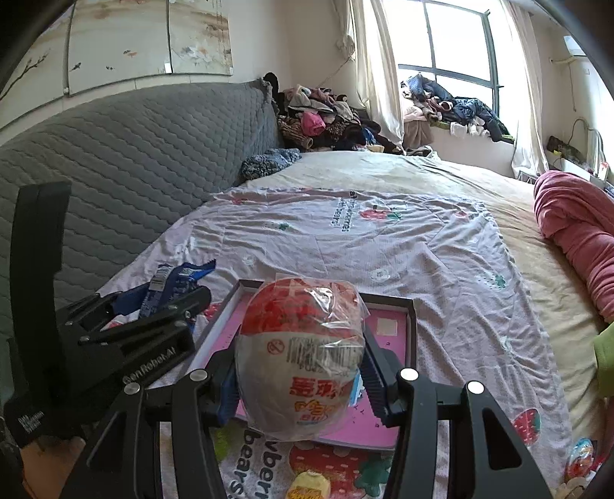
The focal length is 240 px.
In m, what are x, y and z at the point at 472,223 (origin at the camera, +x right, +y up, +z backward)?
(0.462, 0.123, -0.522)

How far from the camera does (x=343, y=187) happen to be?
834mm

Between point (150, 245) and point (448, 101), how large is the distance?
2928 mm

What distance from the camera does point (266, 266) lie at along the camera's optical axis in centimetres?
47.9

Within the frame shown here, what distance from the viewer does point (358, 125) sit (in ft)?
4.92

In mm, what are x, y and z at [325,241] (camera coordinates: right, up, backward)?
(45, 61, -523)

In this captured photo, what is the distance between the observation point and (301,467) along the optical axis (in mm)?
198

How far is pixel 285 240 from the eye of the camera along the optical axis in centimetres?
54.5

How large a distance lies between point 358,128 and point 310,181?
3.230 ft

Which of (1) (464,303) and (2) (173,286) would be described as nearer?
(2) (173,286)

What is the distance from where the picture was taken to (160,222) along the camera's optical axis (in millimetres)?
723

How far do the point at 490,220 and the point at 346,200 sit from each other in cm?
47.1

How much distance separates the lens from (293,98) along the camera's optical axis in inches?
59.55

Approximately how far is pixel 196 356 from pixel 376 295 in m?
0.29

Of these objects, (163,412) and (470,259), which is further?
(470,259)

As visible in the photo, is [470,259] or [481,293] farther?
[470,259]

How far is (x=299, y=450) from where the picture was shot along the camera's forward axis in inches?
8.56

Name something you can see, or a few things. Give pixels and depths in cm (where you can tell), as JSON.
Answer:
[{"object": "grey quilted headboard", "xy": [126, 164], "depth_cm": 55.8}, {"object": "packet", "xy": [173, 283], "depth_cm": 16.5}, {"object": "egg", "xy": [300, 357], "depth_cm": 7.2}, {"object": "small yellow sweet", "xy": [309, 486]}]
